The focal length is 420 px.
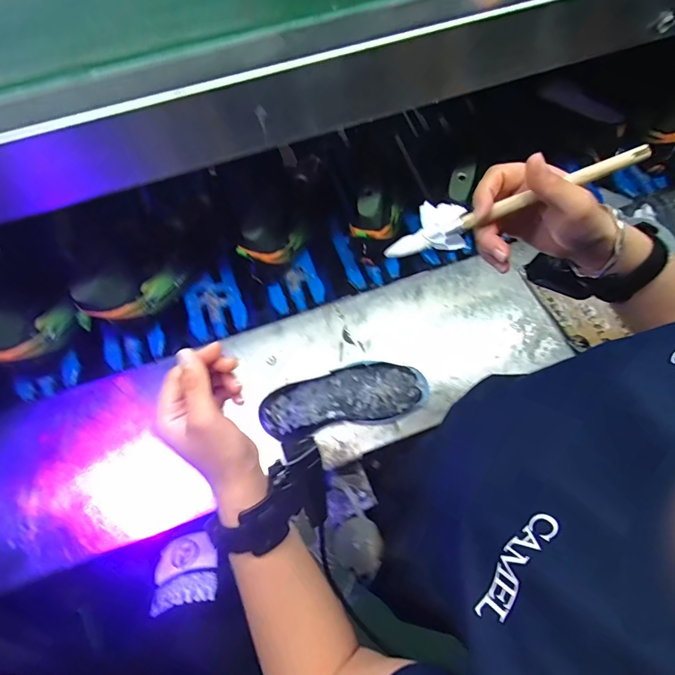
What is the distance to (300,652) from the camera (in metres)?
0.307

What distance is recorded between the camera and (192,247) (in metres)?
0.716

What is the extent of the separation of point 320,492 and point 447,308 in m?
0.433

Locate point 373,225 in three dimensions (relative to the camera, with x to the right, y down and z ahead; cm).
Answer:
(5.5, -17.1, 64.2)

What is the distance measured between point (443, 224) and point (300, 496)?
244 mm

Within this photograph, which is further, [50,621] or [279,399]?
[50,621]

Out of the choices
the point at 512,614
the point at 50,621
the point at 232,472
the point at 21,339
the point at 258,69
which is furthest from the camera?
the point at 50,621

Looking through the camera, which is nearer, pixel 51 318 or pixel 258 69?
pixel 258 69

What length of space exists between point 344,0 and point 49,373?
0.747m

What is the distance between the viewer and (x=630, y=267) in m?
0.347

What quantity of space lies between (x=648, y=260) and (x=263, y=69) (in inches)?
13.55

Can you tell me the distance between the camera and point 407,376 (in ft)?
2.063

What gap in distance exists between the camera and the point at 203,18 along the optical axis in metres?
0.355

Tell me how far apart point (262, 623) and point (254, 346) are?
0.409 m

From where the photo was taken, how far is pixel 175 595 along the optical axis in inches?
26.63

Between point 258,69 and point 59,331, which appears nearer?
point 258,69

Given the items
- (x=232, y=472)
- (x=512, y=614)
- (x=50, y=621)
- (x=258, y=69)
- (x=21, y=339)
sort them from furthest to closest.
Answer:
(x=50, y=621), (x=21, y=339), (x=258, y=69), (x=232, y=472), (x=512, y=614)

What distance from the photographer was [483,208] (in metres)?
0.319

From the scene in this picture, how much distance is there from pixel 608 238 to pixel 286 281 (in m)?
0.509

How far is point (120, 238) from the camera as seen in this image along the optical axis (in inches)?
23.58

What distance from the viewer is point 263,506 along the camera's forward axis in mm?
306

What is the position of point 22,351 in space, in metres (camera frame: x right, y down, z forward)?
(-0.452, 0.019, 0.600)

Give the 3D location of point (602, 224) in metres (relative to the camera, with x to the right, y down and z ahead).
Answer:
(0.199, -0.085, 0.315)
